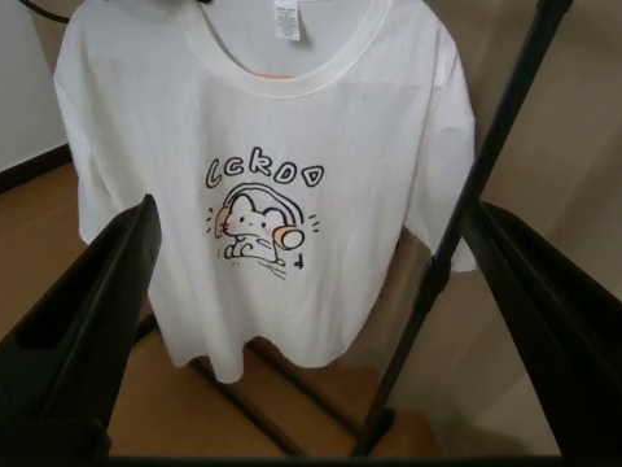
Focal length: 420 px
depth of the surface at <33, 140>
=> I'd say 160.9 cm.
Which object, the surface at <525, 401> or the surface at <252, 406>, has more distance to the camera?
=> The surface at <252, 406>, I'd say.
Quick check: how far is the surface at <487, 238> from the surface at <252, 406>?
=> Approximately 119.2 cm.
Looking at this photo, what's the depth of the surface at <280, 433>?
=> Estimated at 113.6 cm.
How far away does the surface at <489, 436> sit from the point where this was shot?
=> Its depth is about 107.0 cm.
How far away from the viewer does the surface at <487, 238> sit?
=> Roughly 11.8 cm.
